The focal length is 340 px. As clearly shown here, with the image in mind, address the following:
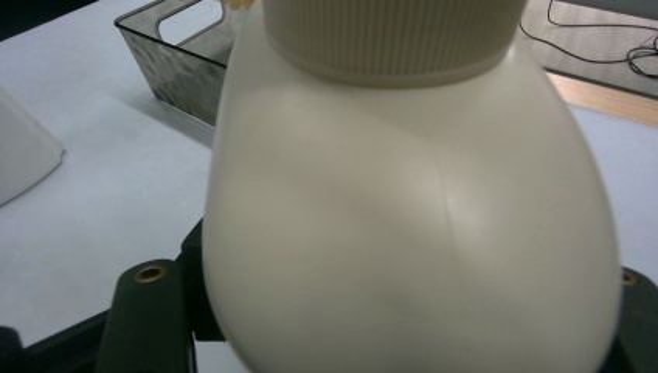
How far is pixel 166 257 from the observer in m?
0.227

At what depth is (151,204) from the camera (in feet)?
0.837

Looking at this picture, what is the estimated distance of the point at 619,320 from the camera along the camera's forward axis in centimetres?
6.0

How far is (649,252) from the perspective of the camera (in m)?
0.224

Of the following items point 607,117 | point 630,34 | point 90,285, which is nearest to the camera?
point 90,285

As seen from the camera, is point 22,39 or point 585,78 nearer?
point 22,39

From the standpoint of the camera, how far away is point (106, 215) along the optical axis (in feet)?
0.820

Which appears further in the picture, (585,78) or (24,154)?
(585,78)

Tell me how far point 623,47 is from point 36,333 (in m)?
2.176

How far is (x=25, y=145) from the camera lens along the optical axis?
252 millimetres

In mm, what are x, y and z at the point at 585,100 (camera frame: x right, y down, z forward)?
(271, -90, 352)

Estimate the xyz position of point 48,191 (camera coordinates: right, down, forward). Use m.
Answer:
(-0.221, 0.005, 0.265)

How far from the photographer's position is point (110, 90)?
1.142ft

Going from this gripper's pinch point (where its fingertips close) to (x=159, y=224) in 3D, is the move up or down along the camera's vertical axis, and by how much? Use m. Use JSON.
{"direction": "down", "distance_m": 0.021}

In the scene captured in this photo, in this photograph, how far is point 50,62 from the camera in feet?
1.256

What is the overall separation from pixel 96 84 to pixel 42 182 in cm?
13.5

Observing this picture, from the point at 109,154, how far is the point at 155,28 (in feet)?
0.396

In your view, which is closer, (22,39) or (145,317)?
(145,317)

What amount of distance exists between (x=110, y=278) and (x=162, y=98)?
0.184 meters

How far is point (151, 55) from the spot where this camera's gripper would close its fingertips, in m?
0.256

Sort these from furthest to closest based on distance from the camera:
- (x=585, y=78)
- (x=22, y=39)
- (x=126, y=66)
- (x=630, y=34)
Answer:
1. (x=630, y=34)
2. (x=585, y=78)
3. (x=22, y=39)
4. (x=126, y=66)

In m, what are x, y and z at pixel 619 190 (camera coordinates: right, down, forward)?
(0.224, 0.003, 0.257)

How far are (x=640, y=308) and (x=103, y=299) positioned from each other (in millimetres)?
253

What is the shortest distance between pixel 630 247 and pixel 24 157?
441mm

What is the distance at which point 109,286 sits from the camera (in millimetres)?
215

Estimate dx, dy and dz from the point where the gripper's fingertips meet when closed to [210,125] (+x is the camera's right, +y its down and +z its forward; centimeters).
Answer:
(-11.7, -6.2, 19.6)

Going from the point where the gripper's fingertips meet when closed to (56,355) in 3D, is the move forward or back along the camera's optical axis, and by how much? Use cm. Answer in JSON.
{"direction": "back", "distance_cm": 4.5}
